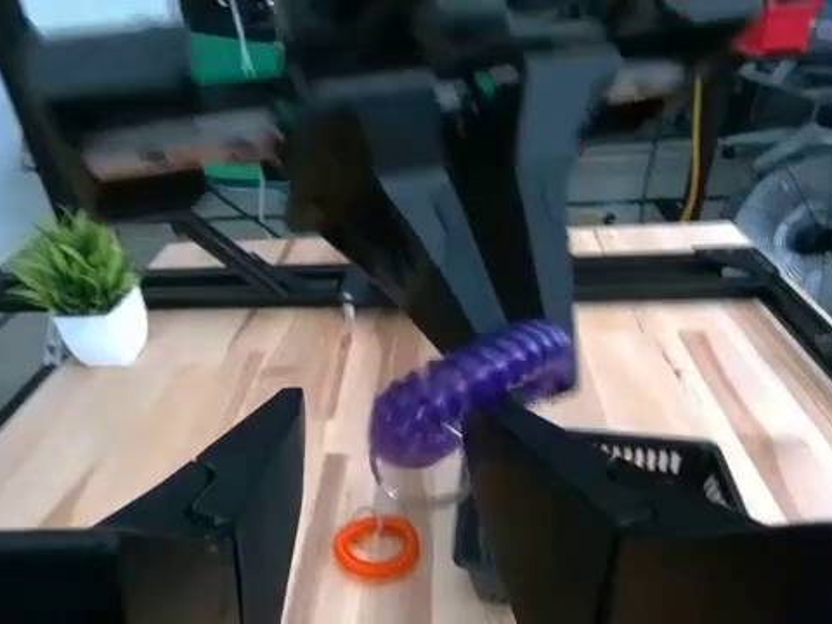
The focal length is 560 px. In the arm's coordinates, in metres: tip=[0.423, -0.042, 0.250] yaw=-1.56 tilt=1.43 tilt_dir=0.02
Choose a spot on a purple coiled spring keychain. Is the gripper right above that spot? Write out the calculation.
Purple coiled spring keychain: pixel (520, 361)
Spot straight below the gripper: below the image
Gap right in the image ~ 0.024 m
Gap up in the image ~ -0.003 m
Image right, in the arm's axes = (cos(yaw), sin(yaw)) = (cos(-1.56), sin(-1.56)) = (0.011, -1.000)
Image up, in the arm's axes = (-sin(yaw), cos(yaw)) = (1.000, 0.011)
Move = gap right * image right + gap up * image up = 0.024 * (0.011, -1.000) + (-0.003) * (1.000, 0.011) = (-0.003, -0.024) m
Target = tip + move = (0.423, -0.042) + (-0.003, -0.024) = (0.420, -0.066) m
Length of the move = sqrt((-0.003)**2 + (-0.024)**2) = 0.024 m
Lined up (within 0.02 m)? 0.024 >= 0.02, so no
